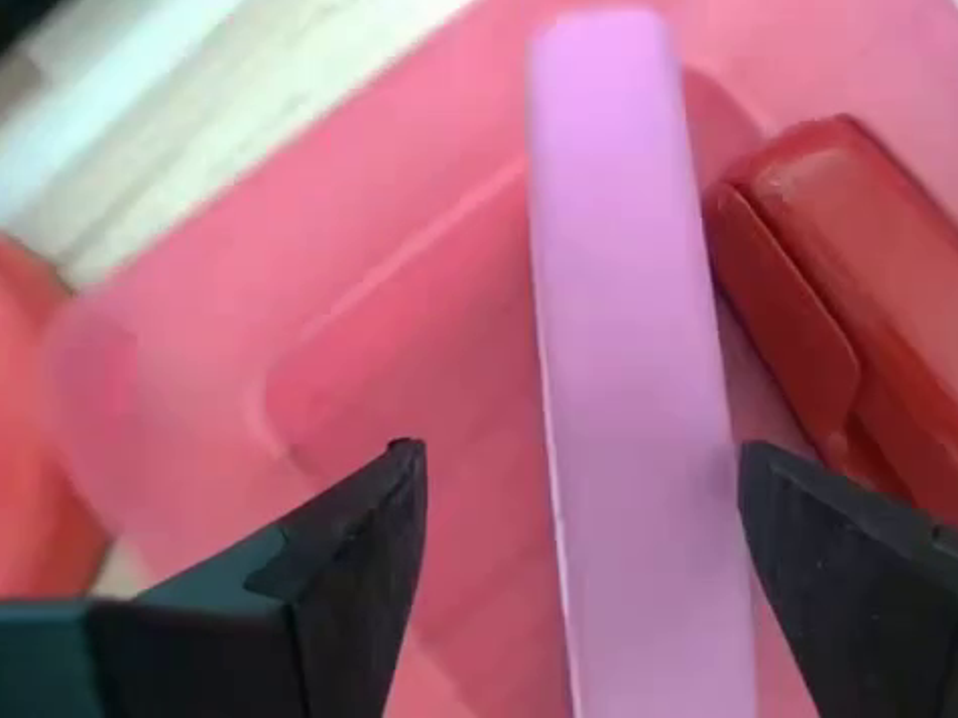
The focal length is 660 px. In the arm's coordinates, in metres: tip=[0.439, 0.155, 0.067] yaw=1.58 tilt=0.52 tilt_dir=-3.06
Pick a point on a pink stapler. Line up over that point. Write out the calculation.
Pink stapler: pixel (616, 355)
Where the gripper would land: (589, 475)
Offset right in the image ≈ 0.005 m
Offset up in the image ≈ 0.021 m
Image right, in the arm's axes = (cos(yaw), sin(yaw)) = (cos(1.58), sin(1.58)) = (-0.009, 1.000)
Image up, in the arm's axes = (-sin(yaw), cos(yaw)) = (-1.000, -0.009)
Move = offset right × image right + offset up × image up = 0.005 × (-0.009, 1.000) + 0.021 × (-1.000, -0.009) = (-0.021, 0.005) m
Goal = tip + move = (0.439, 0.155) + (-0.021, 0.005) = (0.418, 0.160) m
Length of the move = √((-0.021)² + 0.005²) = 0.022 m
Lined up before moving (within 0.02 m)? 0.022 ≥ 0.02, so no
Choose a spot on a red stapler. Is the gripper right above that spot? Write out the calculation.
Red stapler: pixel (908, 355)
Where the gripper would land: (589, 475)
Offset right in the image ≈ 0.063 m
Offset up in the image ≈ 0.022 m
Image right, in the arm's axes = (cos(yaw), sin(yaw)) = (cos(1.58), sin(1.58)) = (-0.009, 1.000)
Image up, in the arm's axes = (-sin(yaw), cos(yaw)) = (-1.000, -0.009)
Move = offset right × image right + offset up × image up = 0.063 × (-0.009, 1.000) + 0.022 × (-1.000, -0.009) = (-0.023, 0.063) m
Goal = tip + move = (0.439, 0.155) + (-0.023, 0.063) = (0.416, 0.218) m
Length of the move = √((-0.023)² + 0.063²) = 0.067 m
Lined up (within 0.02 m)? 0.067 ≥ 0.02, so no
